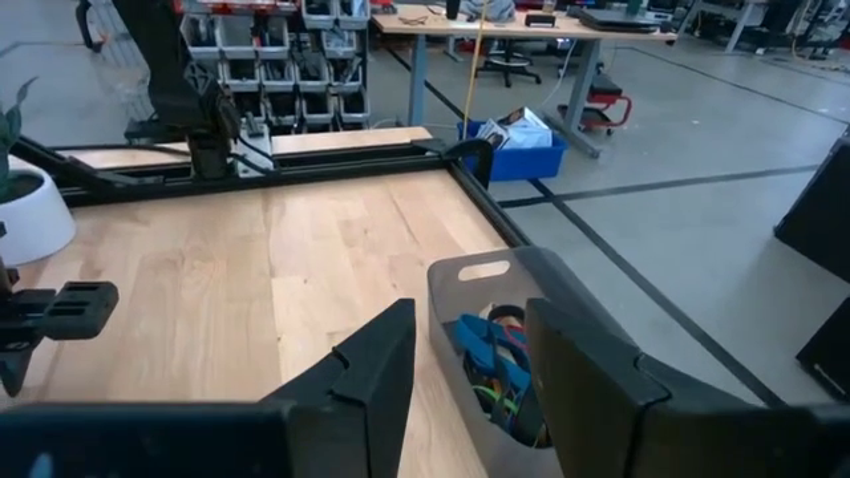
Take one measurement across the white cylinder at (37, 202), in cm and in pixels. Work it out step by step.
Actual size: about 10.6 cm
Opposite edges: (37, 169), (37, 258)
Apparent size = 258 - 169 = 89 px
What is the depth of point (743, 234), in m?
2.199
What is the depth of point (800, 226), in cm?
208.6
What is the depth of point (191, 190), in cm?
61.2
